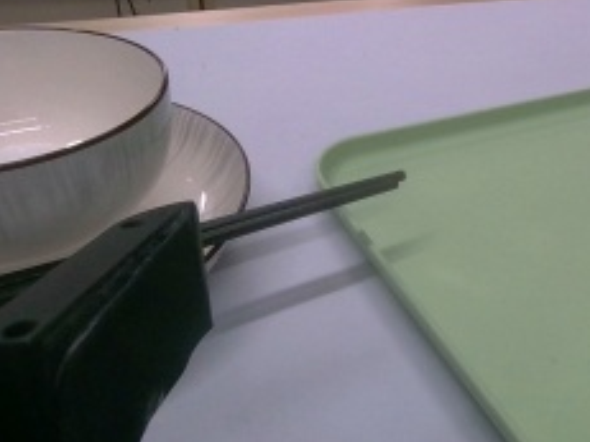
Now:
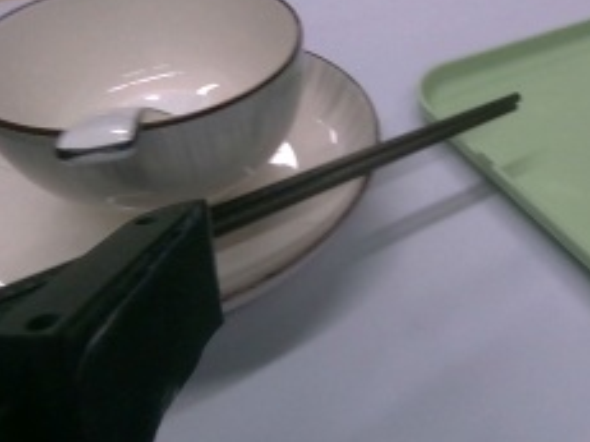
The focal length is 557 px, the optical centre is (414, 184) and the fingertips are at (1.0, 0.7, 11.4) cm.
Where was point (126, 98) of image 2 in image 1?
out of view
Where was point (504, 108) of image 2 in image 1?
[386, 185]
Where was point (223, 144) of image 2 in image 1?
[41, 201]
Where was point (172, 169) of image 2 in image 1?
out of view
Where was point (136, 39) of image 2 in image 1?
[3, 89]
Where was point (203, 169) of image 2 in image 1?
[14, 228]
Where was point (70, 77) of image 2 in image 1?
out of view
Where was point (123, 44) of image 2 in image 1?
out of view
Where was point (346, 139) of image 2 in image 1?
[218, 207]
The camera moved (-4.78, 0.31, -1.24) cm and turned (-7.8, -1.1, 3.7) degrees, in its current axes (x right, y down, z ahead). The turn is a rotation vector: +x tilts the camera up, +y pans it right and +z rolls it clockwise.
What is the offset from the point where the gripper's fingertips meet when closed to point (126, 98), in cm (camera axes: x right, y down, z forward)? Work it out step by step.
In image 1: out of view, so can't triangulate
Depth ≈ 23.6 cm
Right of the camera = (x − centre x) × depth ÷ focal length = (126 − 414) × 23.6 ÷ 557 = -12.2 cm
Down from the camera = (y − centre y) × depth ÷ focal length = (98 − 184) × 23.6 ÷ 557 = -3.6 cm
Offset = (right, down, depth) − fingertips = (-12.2, -3.6, 23.6) − (1.0, 0.7, 11.4) = (-13.2, -4.3, 12.2) cm
Would the fingertips close on that exact spot? no
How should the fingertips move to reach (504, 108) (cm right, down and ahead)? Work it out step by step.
In image 1: (386, 185)
Lens distortion: small
With the camera's turn undone = (386, 185) rotated by (7.8, 1.1, -3.7) degrees = (394, 110)
Shift in x = 394 − 504 = -110 px
Pixels from centre = 394 − 414 = -20 px
Depth = (focal length × move right − pixels from centre × move ahead) ÷ shift = (557 × (-4.78) − (-20) × (-1.24)) ÷ (-110) = (-2662.46 − 24.8) ÷ (-110) = -2687.26 ÷ (-110) = 24.4 cm
Right of the camera = (x − centre x) × depth ÷ focal length = (504 − 414) × 24.4 ÷ 557 = 3.9 cm
Down from the camera = (y − centre y) × depth ÷ focal length = (108 − 184) × 24.4 ÷ 557 = -3.3 cm
Offset = (right, down, depth) − fingertips = (3.9, -3.3, 24.4) − (1.0, 0.7, 11.4) = (2.9, -4.0, 13.0) cm
Would the fingertips close on that exact spot? no
